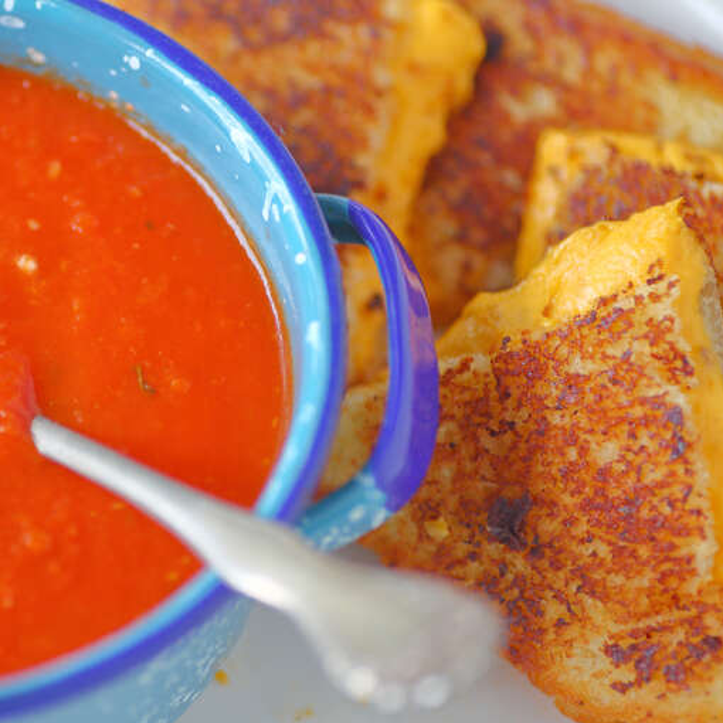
What's farther from the viewpoint: the metal spoon or the spot at pixel (x=152, y=84)?
=> The spot at pixel (x=152, y=84).
how far away is the bowl handle at pixel (x=403, y=390) from the camera in this shot
=> 12.3 inches.
Between the spot at pixel (x=322, y=104) and the spot at pixel (x=196, y=221), which is at greater depth?
=> The spot at pixel (x=322, y=104).
